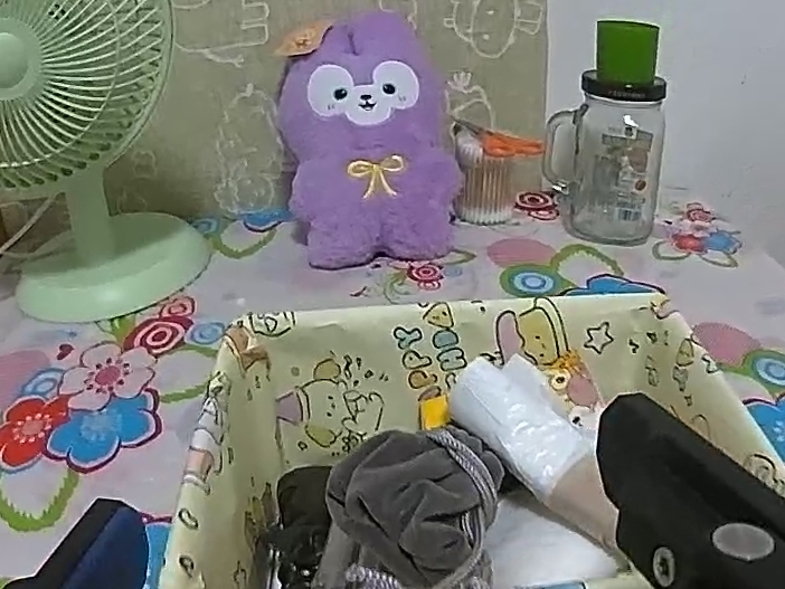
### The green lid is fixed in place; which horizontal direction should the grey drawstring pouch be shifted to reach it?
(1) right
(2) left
(1) right

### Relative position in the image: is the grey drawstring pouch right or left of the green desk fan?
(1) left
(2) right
(2) right

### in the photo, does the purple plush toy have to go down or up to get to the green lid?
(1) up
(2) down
(1) up

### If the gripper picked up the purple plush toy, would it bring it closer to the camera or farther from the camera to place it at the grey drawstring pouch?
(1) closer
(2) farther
(1) closer

